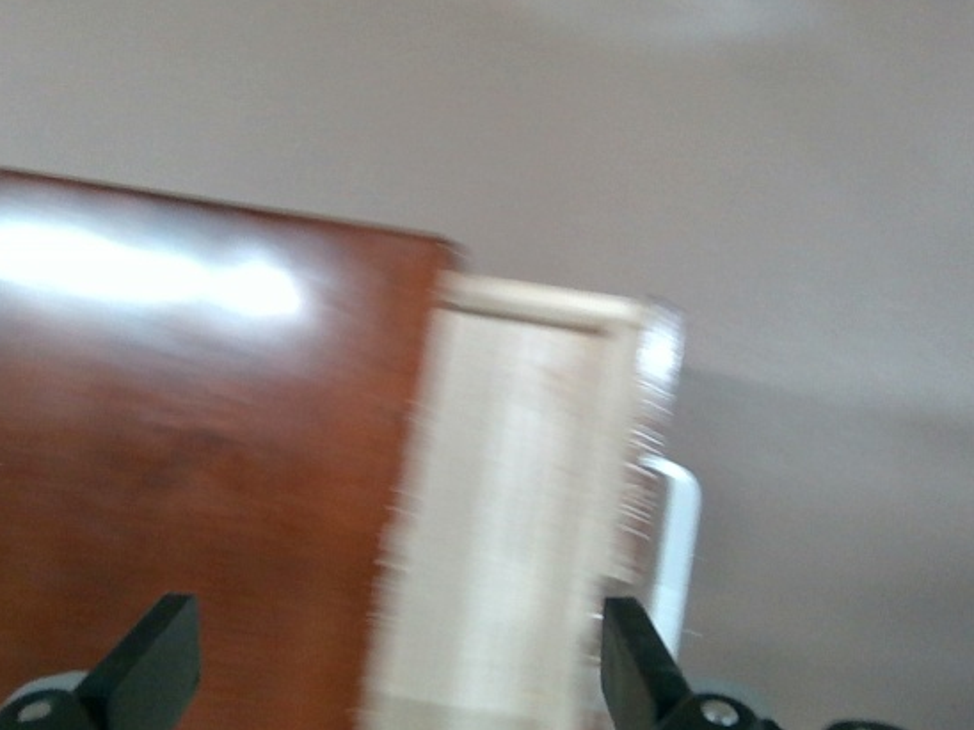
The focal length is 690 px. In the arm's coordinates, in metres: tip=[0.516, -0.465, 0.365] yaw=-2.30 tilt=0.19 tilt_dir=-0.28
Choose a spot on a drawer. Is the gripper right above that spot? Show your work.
Drawer: at (518, 540)
Going straight down, the gripper lands at: (462, 509)
Gap right in the image ≈ 0.032 m
Gap up in the image ≈ -0.018 m
Image right, in the arm's axes = (cos(yaw), sin(yaw)) = (cos(-2.30), sin(-2.30)) = (-0.666, -0.746)
Image up, in the arm's axes = (-sin(yaw), cos(yaw)) = (0.746, -0.666)
Move = gap right × image right + gap up × image up = 0.032 × (-0.666, -0.746) + (-0.018) × (0.746, -0.666) = (-0.035, -0.012) m
New position = tip + move = (0.516, -0.465) + (-0.035, -0.012) = (0.481, -0.477) m
Length of the move = √((-0.035)² + (-0.012)²) = 0.037 m
Lined up (within 0.02 m)? 0.037 ≥ 0.02, so no
